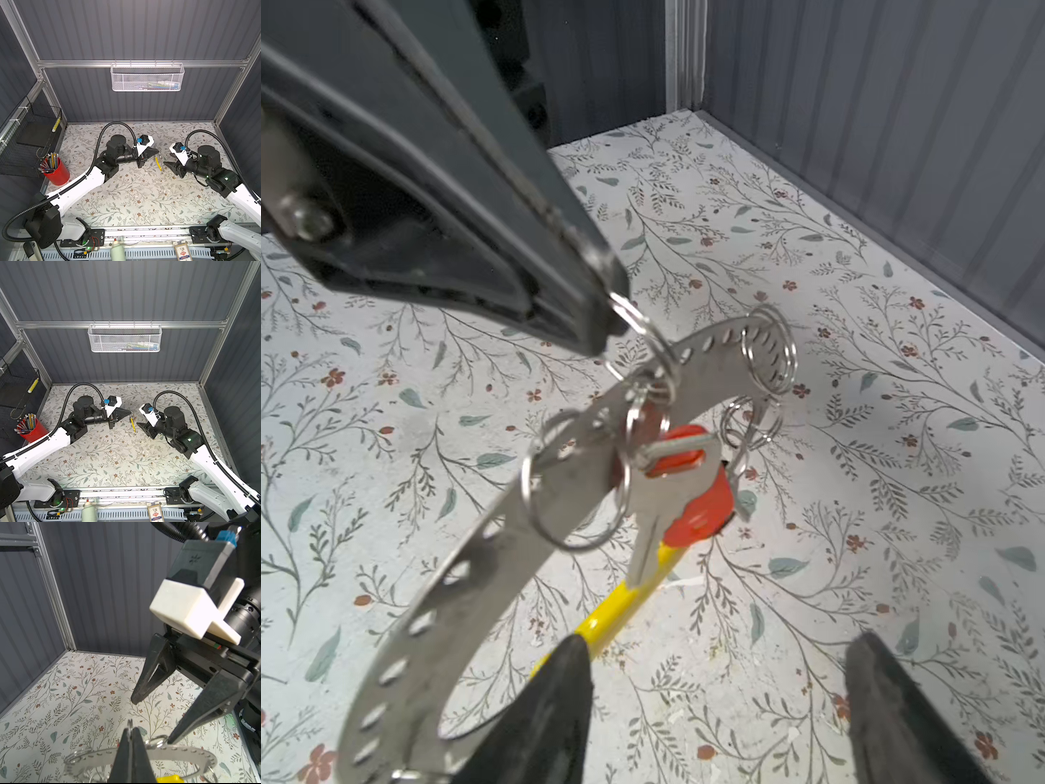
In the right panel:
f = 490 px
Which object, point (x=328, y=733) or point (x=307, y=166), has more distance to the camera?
point (x=328, y=733)
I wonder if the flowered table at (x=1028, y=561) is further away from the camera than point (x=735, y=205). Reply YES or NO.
NO
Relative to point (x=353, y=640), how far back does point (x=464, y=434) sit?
approximately 3.5 inches
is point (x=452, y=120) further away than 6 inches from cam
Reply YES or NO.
NO
